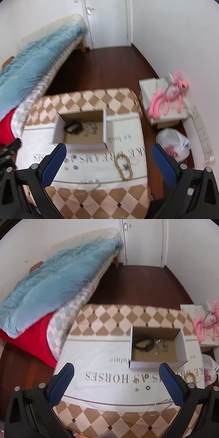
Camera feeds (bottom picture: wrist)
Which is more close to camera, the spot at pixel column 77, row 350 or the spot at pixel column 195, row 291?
The spot at pixel column 77, row 350
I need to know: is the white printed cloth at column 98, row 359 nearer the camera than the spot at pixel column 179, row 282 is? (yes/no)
Yes
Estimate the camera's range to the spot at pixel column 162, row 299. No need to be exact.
About 1.18 meters
